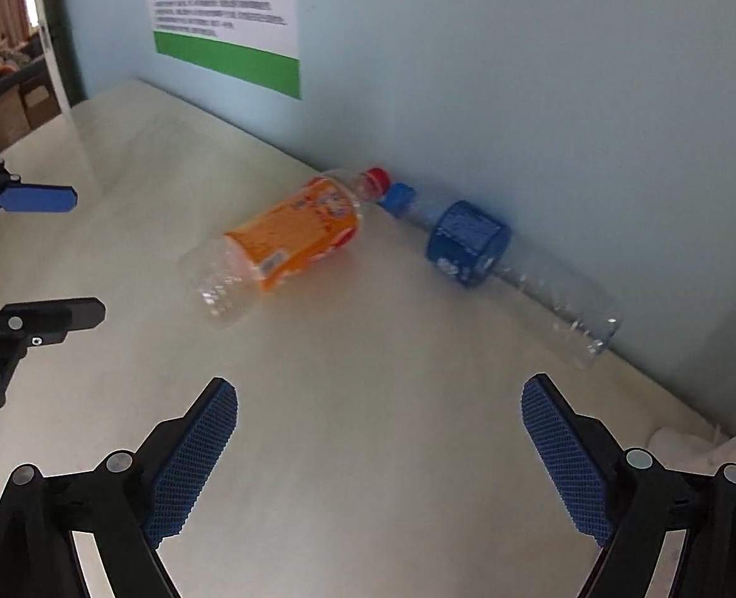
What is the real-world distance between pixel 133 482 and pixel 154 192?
43.3cm

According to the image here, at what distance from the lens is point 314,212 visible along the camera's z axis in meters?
0.32

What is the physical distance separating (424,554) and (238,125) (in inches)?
23.52

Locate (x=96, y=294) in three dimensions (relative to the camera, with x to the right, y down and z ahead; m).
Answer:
(-0.264, -0.001, 0.307)

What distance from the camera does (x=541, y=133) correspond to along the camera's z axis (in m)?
0.26

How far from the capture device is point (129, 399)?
0.25m

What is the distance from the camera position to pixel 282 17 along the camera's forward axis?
34.9 centimetres

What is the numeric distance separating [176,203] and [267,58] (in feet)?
0.71

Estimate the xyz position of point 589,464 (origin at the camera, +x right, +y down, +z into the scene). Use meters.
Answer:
(0.049, 0.038, 0.070)

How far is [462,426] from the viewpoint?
9.90 inches

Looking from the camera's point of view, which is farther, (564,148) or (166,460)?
(564,148)

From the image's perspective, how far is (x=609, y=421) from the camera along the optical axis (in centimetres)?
24.9

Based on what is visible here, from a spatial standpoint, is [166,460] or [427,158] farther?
[427,158]

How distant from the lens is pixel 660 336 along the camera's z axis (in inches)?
10.59

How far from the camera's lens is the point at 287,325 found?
11.77 inches

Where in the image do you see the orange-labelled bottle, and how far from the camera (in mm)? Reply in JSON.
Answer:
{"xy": [280, 245], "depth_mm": 298}

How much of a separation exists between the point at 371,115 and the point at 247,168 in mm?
170

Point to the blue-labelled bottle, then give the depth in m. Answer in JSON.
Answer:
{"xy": [468, 242], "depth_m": 0.300}
